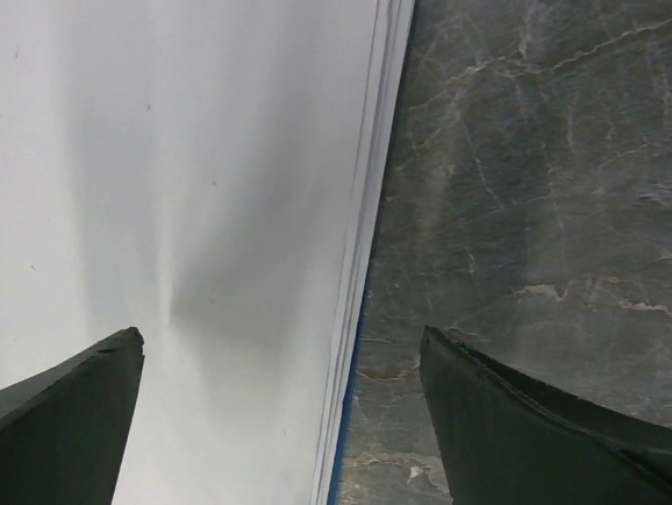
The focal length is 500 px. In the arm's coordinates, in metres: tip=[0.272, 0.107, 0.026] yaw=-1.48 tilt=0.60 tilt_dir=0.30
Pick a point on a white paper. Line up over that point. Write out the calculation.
White paper: at (81, 173)
Going straight down, the gripper lands at: (288, 315)
Error right in the picture ≈ -0.068 m
Error up in the picture ≈ 0.045 m
Picture right, in the arm's axes = (cos(yaw), sin(yaw)) = (cos(-1.48), sin(-1.48)) = (0.091, -0.996)
Picture up, in the arm's axes = (-sin(yaw), cos(yaw)) = (0.996, 0.091)
Move = error right × picture right + error up × picture up = -0.068 × (0.091, -0.996) + 0.045 × (0.996, 0.091) = (0.039, 0.072) m
Goal = tip + move = (0.272, 0.107) + (0.039, 0.072) = (0.311, 0.179) m
Length of the move = √(0.039² + 0.072²) = 0.082 m
Already lined up (within 0.02 m)? 0.082 ≥ 0.02, so no
